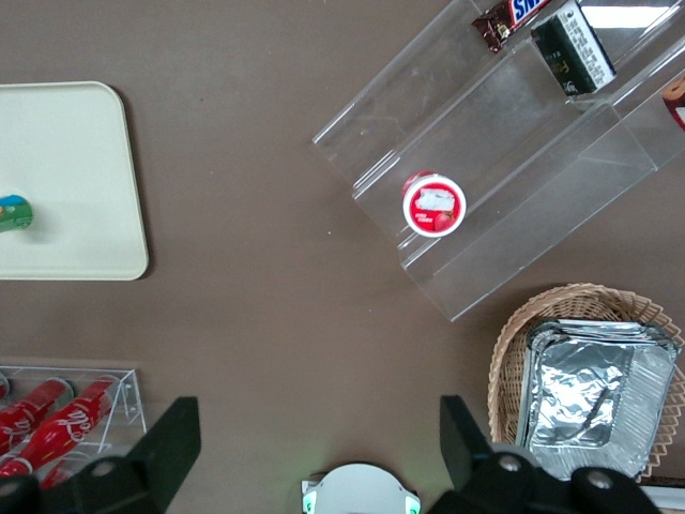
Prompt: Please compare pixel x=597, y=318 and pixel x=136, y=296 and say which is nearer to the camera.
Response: pixel x=597, y=318

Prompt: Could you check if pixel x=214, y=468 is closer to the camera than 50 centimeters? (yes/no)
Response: No

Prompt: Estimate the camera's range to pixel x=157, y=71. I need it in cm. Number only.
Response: 51.5

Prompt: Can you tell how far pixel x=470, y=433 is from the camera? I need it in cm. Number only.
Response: 11.0

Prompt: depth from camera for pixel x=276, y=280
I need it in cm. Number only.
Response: 58.2

